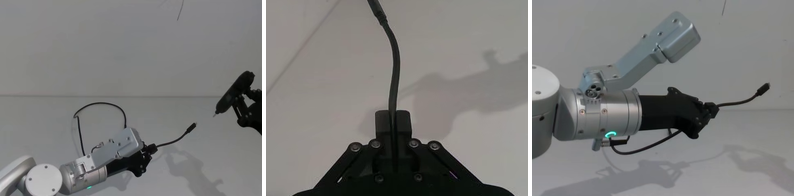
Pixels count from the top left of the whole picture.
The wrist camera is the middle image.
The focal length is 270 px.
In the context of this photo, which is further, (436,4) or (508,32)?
(436,4)

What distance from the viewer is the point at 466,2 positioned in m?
0.49

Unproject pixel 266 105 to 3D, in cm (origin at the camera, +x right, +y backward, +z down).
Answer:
(-28.1, -55.8, 1.5)

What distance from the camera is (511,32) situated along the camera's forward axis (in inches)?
15.21

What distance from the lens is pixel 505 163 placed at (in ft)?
0.85

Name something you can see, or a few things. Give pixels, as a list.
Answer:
- data cable (395,59)

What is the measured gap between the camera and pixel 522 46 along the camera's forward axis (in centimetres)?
35.8

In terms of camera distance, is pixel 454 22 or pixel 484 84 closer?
pixel 484 84

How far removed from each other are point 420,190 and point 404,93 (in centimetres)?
28.6

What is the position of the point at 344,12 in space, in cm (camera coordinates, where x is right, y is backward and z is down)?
(-14.5, -73.7, -23.8)

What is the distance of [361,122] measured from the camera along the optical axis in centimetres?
39.0

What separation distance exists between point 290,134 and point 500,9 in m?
0.40

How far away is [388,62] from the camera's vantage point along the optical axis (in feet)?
1.53

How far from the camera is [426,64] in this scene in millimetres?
415

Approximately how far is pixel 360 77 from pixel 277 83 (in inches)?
10.05

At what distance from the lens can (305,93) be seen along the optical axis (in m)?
0.52

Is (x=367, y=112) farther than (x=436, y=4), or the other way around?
(x=436, y=4)

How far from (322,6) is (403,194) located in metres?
0.79
